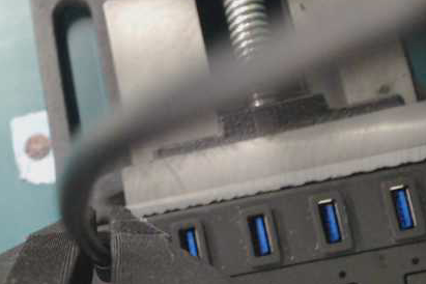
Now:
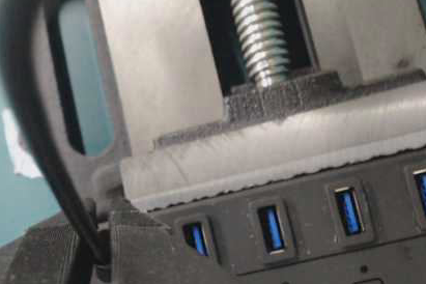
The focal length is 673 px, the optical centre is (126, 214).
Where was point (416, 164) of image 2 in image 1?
[392, 180]
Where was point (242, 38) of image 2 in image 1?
[238, 60]
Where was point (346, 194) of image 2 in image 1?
[329, 205]
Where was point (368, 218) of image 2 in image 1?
[348, 228]
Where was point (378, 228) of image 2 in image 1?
[357, 237]
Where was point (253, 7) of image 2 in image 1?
[249, 33]
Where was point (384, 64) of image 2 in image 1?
[366, 89]
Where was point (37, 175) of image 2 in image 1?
[42, 181]
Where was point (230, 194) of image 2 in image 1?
[222, 202]
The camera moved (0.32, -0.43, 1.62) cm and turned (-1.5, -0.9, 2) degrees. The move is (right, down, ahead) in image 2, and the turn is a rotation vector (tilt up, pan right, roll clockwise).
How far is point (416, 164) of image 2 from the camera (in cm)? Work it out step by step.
Same point in image 1: (392, 180)
Lens distortion: small
Corrected for the turn = (392, 180) rotated by (1.5, 0.9, -2) degrees = (403, 153)
Shift in x = 403 - 416 = -13 px
Pixels from centre = 403 - 126 = 277 px
Depth = (focal length × move right - pixels from centre × move ahead) / shift = (673 × 0.32 - 277 × 1.62) / (-13) = (215.36 - 448.74) / (-13) = -233.38 / (-13) = 18.0 cm
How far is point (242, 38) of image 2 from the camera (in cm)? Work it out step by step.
Same point in image 1: (238, 60)
Lens distortion: small
Corrected for the turn = (238, 60) rotated by (1.5, 0.9, -2) degrees = (244, 37)
Shift in x = 244 - 242 = 2 px, too small to triangulate
Depth by eye ≈ 20.6 cm
